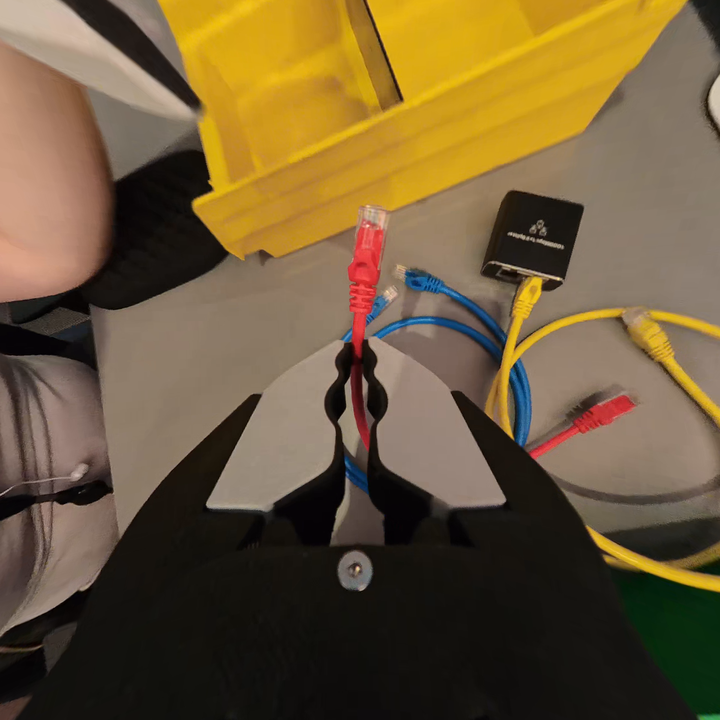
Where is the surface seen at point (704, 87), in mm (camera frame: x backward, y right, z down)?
(-217, 247, -195)

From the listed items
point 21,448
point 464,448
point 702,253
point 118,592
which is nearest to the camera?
point 118,592

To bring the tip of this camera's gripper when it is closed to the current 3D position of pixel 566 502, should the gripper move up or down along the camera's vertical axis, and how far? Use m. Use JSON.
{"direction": "down", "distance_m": 0.037}

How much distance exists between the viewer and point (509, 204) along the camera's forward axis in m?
0.211

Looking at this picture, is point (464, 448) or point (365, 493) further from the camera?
point (365, 493)

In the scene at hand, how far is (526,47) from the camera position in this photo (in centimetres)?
14.4

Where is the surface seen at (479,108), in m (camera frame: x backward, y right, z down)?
(-0.172, 0.068, -0.143)

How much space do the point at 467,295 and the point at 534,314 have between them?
5.0 cm

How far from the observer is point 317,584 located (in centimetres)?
4.9

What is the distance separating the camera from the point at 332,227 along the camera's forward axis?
254mm

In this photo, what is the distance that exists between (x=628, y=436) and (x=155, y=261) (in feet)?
1.341

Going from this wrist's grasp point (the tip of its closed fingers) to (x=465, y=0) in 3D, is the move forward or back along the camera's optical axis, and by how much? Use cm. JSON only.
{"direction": "forward", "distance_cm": 11.6}

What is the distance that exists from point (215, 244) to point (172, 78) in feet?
0.716

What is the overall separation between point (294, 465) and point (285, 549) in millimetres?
21

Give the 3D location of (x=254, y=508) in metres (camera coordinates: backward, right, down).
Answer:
(-0.064, -0.022, 0.031)

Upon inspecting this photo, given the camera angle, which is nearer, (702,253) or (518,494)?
(518,494)

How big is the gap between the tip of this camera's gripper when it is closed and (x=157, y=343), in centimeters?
24.7

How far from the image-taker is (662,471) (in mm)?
198

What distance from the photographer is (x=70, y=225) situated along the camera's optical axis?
0.243 m

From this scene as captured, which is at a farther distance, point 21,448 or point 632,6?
point 21,448

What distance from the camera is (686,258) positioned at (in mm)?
208

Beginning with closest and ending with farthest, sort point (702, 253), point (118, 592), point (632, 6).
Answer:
point (118, 592) → point (632, 6) → point (702, 253)

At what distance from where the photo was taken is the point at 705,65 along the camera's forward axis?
0.716 feet

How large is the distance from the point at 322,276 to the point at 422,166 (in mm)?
113

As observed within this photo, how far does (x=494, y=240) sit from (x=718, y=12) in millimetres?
237

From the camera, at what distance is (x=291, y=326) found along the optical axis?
0.267 m

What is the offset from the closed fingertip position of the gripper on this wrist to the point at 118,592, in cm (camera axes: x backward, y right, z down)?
(9.4, -3.9, 4.6)
